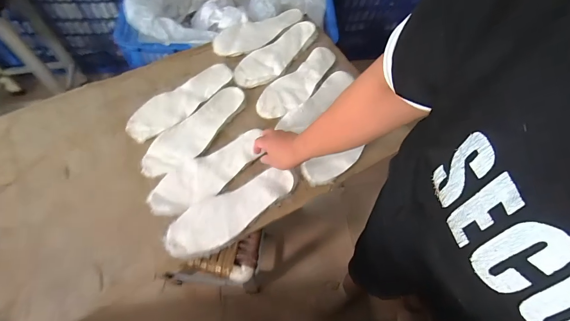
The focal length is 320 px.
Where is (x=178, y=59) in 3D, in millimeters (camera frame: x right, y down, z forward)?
(-263, -251, 792)

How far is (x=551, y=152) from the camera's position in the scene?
0.599 ft

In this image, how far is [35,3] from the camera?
1.114 m

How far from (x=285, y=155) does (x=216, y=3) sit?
1.968 ft

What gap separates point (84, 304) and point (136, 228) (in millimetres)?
141

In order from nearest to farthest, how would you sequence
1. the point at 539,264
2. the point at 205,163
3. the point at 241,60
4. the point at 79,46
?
the point at 539,264, the point at 205,163, the point at 241,60, the point at 79,46

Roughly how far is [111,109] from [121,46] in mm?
212

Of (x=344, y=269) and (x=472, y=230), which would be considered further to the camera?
(x=344, y=269)

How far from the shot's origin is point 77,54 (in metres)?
1.355

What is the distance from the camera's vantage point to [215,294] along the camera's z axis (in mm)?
1143

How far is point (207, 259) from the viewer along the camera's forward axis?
0.608 metres

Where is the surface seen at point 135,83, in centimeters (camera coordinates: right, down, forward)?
(-34.4, -17.7, 73.8)

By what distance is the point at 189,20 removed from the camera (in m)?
1.051

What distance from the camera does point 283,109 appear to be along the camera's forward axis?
73.6 centimetres

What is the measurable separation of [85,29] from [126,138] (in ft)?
2.819

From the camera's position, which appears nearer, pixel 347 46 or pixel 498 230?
pixel 498 230

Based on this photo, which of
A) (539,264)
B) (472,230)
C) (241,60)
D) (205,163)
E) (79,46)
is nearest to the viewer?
(539,264)

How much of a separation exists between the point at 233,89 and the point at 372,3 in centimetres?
93.4

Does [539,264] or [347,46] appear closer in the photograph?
[539,264]

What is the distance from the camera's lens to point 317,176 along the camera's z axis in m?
0.663

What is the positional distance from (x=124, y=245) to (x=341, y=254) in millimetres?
862

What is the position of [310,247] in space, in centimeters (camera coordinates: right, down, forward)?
(9.8, 33.5, 123.1)

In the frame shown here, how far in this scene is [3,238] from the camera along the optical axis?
0.559 m
